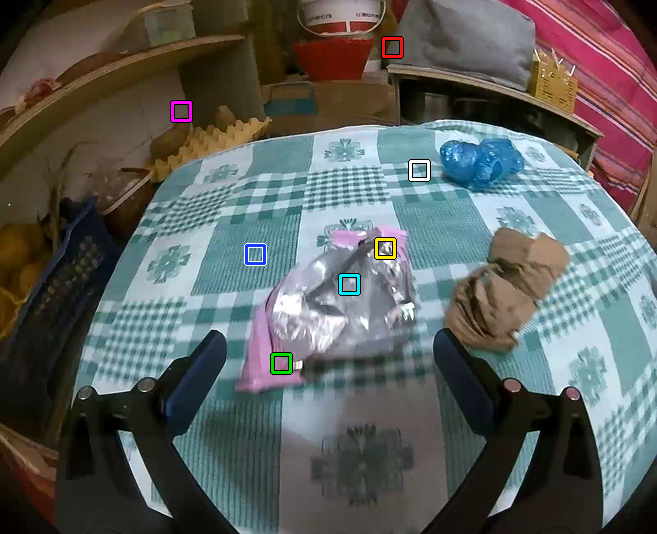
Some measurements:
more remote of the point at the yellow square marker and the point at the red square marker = the point at the red square marker
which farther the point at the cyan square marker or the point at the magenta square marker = the point at the magenta square marker
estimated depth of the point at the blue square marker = 188 mm
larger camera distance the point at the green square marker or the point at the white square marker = the point at the white square marker
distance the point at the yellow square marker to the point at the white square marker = 160 mm
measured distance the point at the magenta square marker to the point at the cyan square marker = 806 mm
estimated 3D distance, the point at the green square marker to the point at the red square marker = 986 mm
